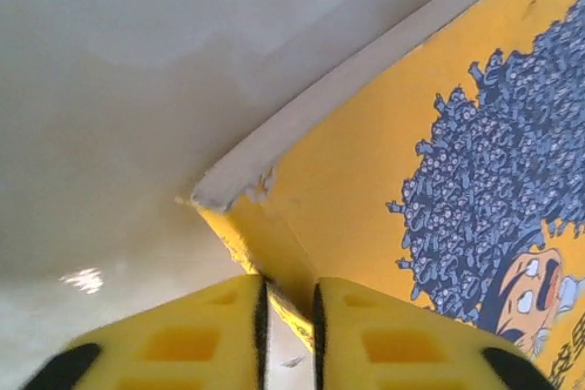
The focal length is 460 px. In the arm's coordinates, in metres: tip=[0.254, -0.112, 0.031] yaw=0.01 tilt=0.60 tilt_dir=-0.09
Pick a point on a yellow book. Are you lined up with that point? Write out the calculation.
Yellow book: pixel (469, 172)
Going straight down, the gripper lands at: (286, 291)
Error right in the picture ≈ 0.054 m
Error up in the picture ≈ 0.009 m
Picture right, in the arm's axes = (cos(yaw), sin(yaw)) = (cos(0.01), sin(0.01)) = (1.000, 0.010)
Picture up, in the arm's axes = (-sin(yaw), cos(yaw)) = (-0.010, 1.000)
Move = error right * picture right + error up * picture up = 0.054 * (1.000, 0.010) + 0.009 * (-0.010, 1.000) = (0.054, 0.010) m
Goal = tip + move = (0.254, -0.112) + (0.054, 0.010) = (0.308, -0.102) m
Distance to move = sqrt(0.054^2 + 0.010^2) = 0.055 m
Lined up (within 0.02 m)? 0.055 >= 0.02, so no
